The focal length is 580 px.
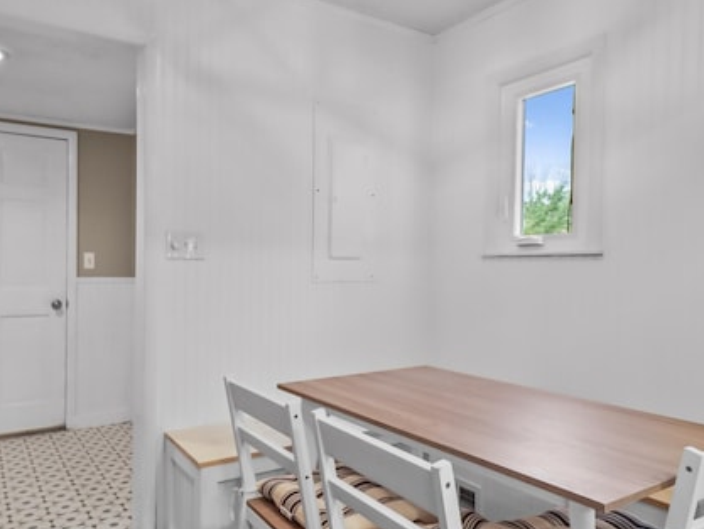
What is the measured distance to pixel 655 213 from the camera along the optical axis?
2233 millimetres

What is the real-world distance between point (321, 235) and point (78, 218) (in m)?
2.10

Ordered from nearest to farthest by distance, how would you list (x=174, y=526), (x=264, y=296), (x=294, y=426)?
(x=294, y=426) → (x=174, y=526) → (x=264, y=296)

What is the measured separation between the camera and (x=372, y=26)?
2986mm

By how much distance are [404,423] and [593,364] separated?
1.24 meters

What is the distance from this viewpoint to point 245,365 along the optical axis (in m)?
2.53

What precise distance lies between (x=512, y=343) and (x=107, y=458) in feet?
7.81

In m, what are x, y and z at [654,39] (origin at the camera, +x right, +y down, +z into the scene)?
(1.09, -0.81, 2.27)

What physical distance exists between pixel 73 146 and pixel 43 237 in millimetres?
664

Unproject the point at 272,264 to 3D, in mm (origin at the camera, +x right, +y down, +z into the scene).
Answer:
(-368, 3, 2632)

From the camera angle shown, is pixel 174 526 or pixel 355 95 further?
pixel 355 95

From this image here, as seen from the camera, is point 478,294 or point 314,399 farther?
point 478,294

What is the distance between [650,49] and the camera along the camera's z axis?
7.47ft

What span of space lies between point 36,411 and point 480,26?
360 centimetres

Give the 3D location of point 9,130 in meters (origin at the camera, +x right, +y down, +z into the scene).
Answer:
(-2.23, -0.87, 3.66)

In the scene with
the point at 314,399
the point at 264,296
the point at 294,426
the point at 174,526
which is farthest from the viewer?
the point at 264,296

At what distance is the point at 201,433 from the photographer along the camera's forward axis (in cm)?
226

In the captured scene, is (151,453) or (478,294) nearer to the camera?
(151,453)

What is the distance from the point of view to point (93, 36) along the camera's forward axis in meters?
2.18

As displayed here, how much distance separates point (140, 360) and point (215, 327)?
34 centimetres

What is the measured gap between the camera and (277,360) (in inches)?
104

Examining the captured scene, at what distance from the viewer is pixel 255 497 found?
1.67 meters

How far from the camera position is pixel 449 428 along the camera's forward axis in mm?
1443
